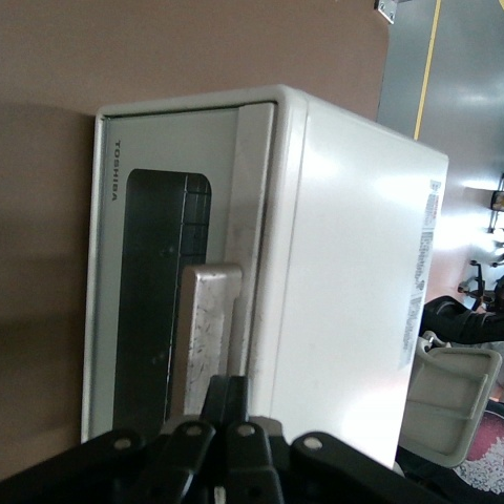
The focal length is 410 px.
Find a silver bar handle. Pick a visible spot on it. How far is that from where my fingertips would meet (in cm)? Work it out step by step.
Where the fingertips would meet: at (235, 391), depth ≈ 15.5 cm
Silver bar handle: at (209, 334), depth ≈ 18.3 cm
Ahead = object depth - fingertip depth = 18.3 - 15.5 = 2.8 cm
Right of the fingertips ≈ -1.4 cm
Down from the fingertips ≈ -1.6 cm
Total distance = sqrt(ahead^2 + right^2 + down^2) = sqrt(2.8^2 + (-1.4)^2 + (-1.6)^2) = 3.5 cm
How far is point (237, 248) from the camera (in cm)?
19.4
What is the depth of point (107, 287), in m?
0.307
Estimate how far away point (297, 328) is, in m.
0.204
